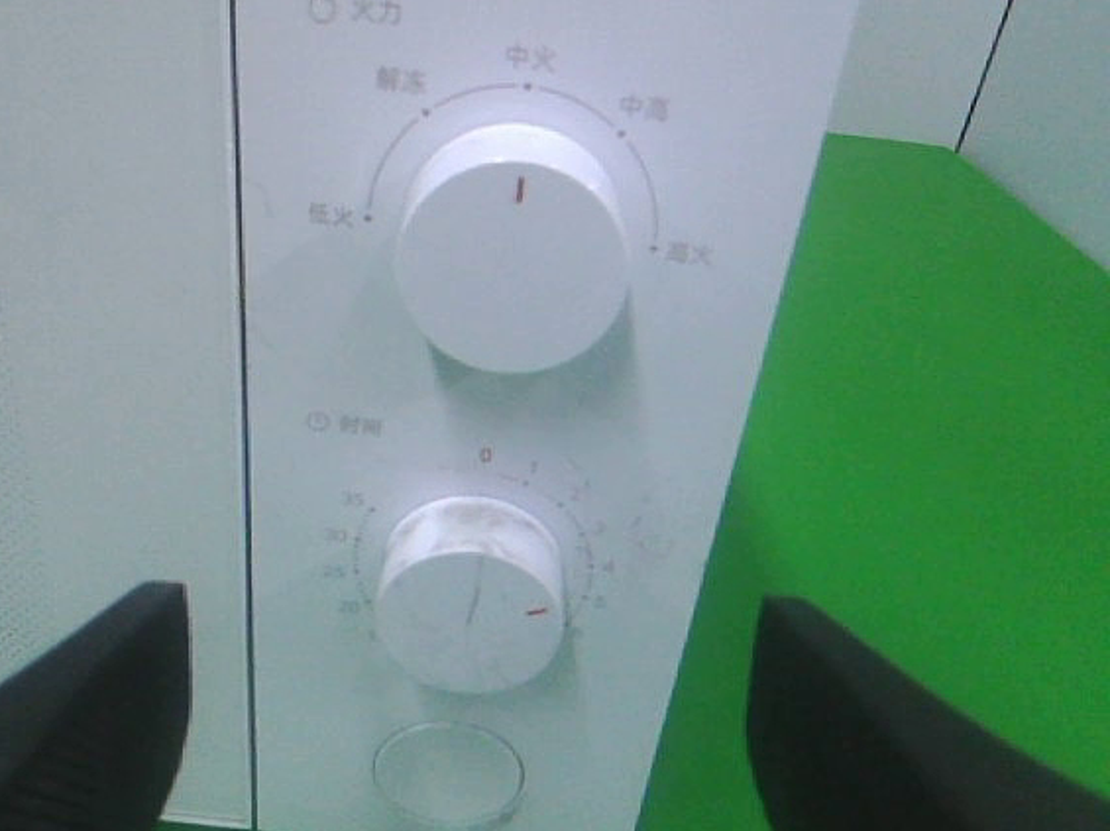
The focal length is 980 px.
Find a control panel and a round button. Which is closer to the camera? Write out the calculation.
Control panel: pixel (696, 417), depth ≈ 18.0 cm
Round button: pixel (444, 775), depth ≈ 23.0 cm
Depths: 18.0 < 23.0
Closer: control panel
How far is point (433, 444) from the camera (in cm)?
18.5
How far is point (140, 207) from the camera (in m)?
0.16
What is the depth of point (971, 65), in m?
0.86
